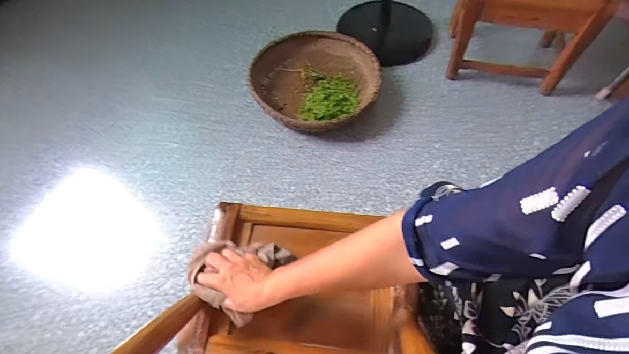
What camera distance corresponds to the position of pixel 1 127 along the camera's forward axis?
1.11 m

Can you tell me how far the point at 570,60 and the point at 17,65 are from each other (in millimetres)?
2227

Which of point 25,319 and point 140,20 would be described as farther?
point 140,20

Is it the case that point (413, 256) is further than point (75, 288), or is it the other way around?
point (75, 288)

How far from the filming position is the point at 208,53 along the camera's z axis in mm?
1228

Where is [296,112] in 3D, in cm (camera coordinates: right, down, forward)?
(-5.8, -20.6, 109.4)

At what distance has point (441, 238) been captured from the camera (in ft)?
1.04

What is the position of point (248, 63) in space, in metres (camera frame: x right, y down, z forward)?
(-0.245, -0.422, 1.258)

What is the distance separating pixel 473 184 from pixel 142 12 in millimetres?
1726

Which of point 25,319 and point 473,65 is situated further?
point 473,65

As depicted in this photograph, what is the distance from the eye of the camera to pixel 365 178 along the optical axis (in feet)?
3.23

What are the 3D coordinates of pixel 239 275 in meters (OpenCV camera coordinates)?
(-0.105, 0.137, 0.475)

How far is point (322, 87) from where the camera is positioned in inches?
45.06

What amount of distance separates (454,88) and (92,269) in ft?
3.88

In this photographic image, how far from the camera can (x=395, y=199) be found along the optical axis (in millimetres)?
942

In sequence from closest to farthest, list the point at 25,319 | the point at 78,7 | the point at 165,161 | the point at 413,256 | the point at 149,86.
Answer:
the point at 413,256 → the point at 25,319 → the point at 165,161 → the point at 149,86 → the point at 78,7

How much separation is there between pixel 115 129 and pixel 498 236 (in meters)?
1.14

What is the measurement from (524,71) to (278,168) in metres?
0.82

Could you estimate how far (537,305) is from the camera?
42.0 centimetres

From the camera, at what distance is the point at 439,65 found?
117.2cm

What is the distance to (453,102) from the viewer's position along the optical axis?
109.1cm

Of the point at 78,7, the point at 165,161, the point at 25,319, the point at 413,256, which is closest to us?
the point at 413,256

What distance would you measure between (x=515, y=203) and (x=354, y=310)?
0.36 m
